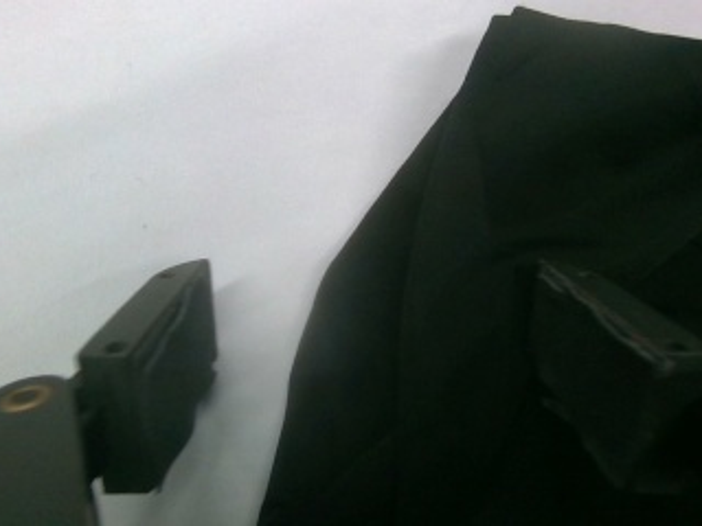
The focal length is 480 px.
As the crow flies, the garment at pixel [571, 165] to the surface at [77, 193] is 12.4cm.
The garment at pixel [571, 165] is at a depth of 12.5cm.
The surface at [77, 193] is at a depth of 11.2cm.
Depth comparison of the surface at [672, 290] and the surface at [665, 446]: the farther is the surface at [672, 290].
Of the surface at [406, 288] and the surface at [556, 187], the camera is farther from the surface at [556, 187].
